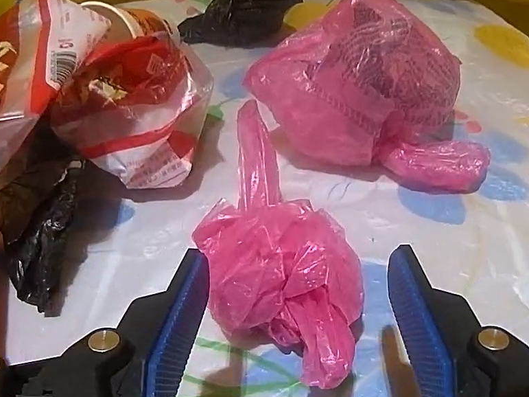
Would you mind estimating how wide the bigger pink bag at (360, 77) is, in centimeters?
11.4 centimeters, roughly.
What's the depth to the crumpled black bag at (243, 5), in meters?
Roughly 0.338 meters from the viewpoint.
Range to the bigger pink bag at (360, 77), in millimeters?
It's roughly 194 millimeters from the lens.
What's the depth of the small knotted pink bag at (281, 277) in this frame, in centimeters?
Approximately 13.6 centimeters.
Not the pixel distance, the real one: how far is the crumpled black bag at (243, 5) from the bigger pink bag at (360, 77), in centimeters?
Roughly 18.5 centimeters in a straight line.
